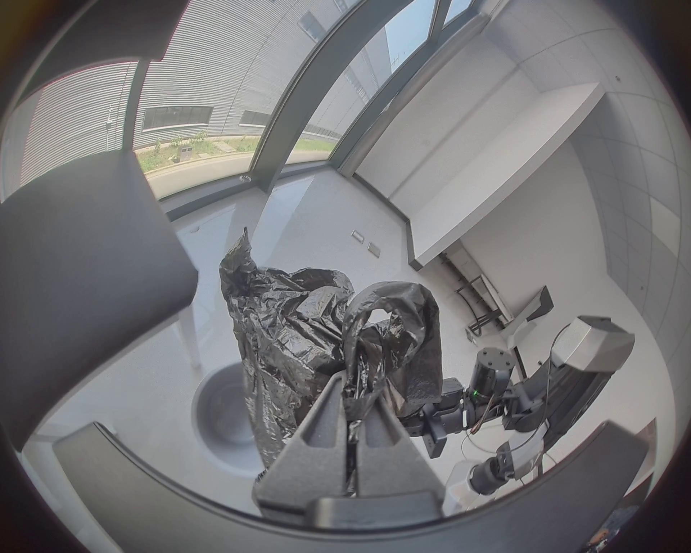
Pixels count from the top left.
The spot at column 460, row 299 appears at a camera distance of 2.3 m.
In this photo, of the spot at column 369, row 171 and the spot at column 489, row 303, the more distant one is the spot at column 489, row 303.
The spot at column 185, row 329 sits 0.4 m from the camera.
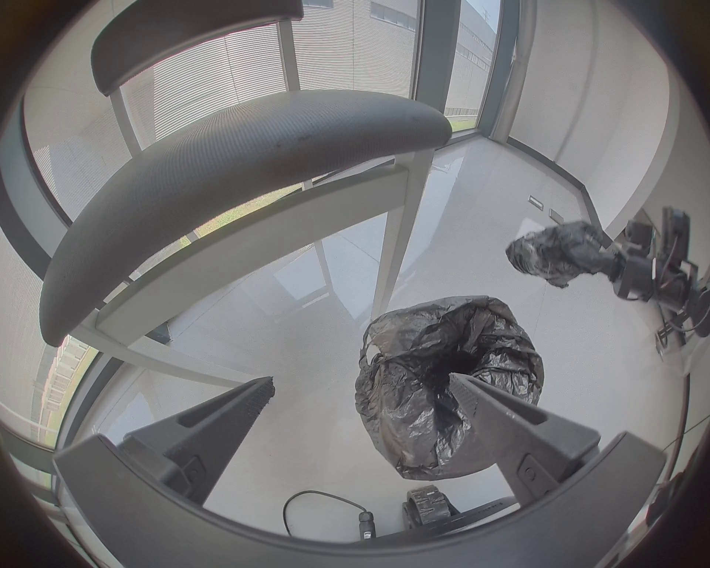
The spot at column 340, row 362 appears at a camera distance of 0.4 m.
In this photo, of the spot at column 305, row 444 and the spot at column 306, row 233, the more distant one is the spot at column 305, row 444.
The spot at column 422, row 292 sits 0.6 m from the camera.
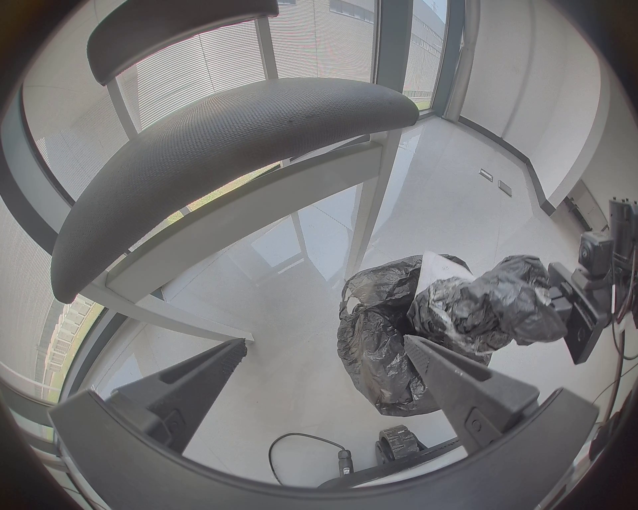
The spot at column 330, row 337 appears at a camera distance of 0.4 m.
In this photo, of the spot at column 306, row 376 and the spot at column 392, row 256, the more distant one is the spot at column 392, row 256.
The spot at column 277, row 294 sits 0.5 m from the camera.
